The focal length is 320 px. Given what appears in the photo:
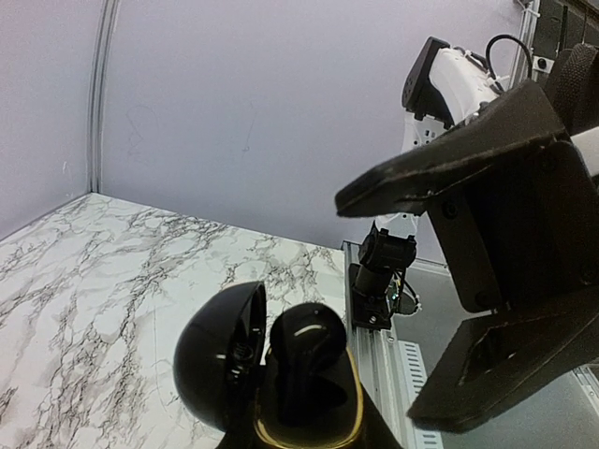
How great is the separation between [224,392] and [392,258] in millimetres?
470

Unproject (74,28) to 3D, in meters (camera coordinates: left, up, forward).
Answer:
(0.552, 0.484, 0.507)

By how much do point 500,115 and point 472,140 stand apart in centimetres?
1.8

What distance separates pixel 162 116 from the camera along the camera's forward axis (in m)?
0.702

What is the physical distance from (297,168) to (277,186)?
0.064 meters

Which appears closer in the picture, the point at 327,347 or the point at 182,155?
the point at 327,347

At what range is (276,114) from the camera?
68.1 cm

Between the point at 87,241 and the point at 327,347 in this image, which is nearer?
the point at 327,347

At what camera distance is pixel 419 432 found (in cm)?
32.2

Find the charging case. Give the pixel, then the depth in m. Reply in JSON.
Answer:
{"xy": [309, 432], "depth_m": 0.061}

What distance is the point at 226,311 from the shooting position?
77 millimetres

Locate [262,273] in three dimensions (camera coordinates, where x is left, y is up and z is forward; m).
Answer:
(0.079, -0.079, 0.578)

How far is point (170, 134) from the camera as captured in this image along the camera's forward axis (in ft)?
2.354

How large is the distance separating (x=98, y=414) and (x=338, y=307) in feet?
1.326

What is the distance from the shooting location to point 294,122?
68.3 cm

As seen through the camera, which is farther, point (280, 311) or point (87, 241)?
point (87, 241)

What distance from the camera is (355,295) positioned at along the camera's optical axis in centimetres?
56.4

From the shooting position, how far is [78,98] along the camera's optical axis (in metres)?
0.618
